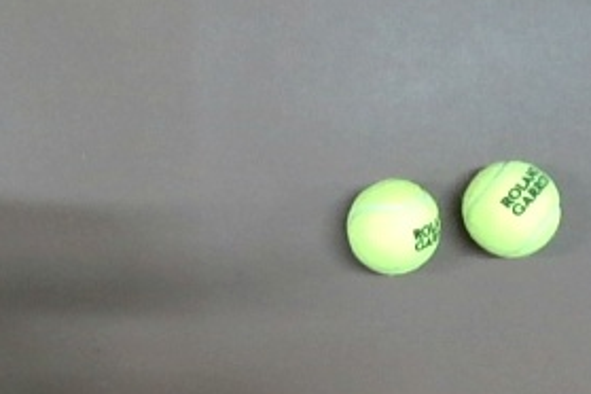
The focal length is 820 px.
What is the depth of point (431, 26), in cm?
59.9
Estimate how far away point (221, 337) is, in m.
0.65
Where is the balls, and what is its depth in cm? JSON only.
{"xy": [392, 225], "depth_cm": 56.9}
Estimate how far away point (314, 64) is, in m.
0.61
